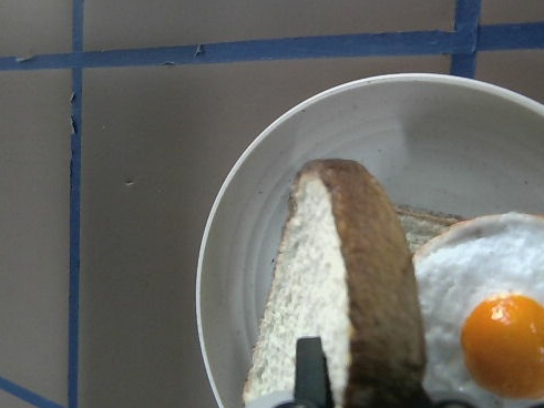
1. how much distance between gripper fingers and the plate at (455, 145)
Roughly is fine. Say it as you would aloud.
four inches
